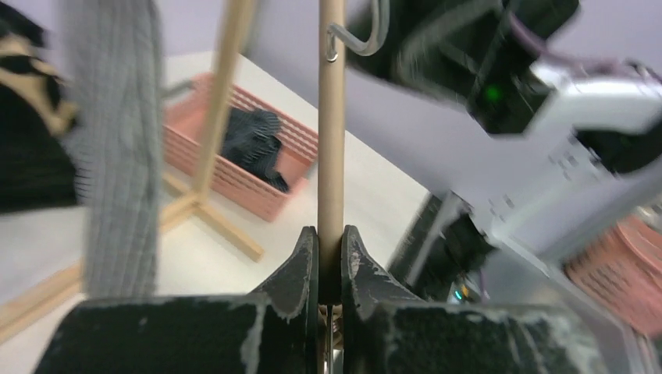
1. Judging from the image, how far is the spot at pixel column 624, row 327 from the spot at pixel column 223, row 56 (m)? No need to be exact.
1.03 metres
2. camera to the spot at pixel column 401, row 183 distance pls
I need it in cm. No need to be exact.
84 centimetres
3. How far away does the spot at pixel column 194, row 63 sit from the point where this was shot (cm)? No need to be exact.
83 centimetres
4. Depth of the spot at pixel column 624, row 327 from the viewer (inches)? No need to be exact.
31 inches
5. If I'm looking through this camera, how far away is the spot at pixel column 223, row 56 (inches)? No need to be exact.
15 inches
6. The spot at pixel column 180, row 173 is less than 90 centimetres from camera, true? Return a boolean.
true
